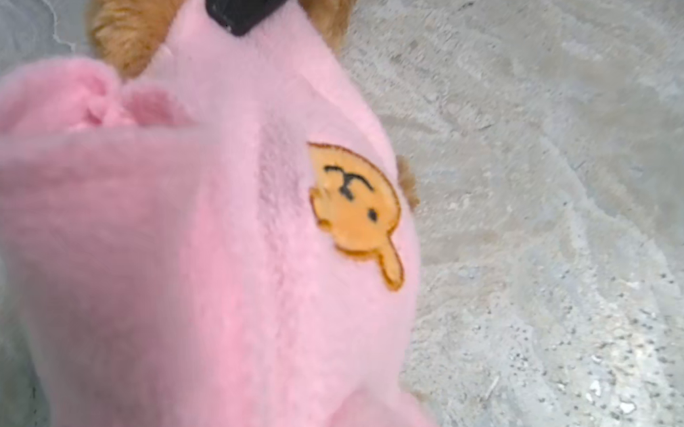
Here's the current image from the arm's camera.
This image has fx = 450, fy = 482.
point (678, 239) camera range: 23.9 centimeters.
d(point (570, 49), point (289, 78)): 20.1 centimeters.
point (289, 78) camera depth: 14.0 centimeters.
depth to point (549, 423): 21.4 centimeters.
